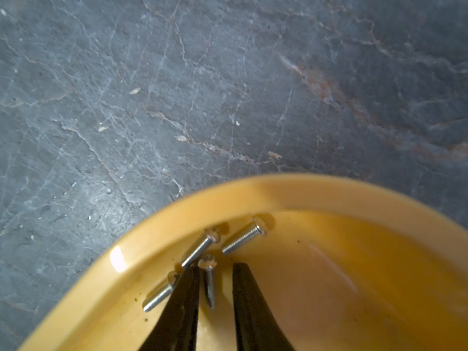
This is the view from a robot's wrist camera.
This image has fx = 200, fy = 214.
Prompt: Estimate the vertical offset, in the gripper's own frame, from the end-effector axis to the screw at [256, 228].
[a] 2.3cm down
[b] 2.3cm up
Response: [b]

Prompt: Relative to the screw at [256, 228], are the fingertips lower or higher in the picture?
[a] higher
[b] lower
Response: [b]

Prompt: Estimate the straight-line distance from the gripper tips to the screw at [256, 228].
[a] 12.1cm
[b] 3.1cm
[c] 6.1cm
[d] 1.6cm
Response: [b]

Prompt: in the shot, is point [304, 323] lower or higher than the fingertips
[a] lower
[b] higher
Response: [a]

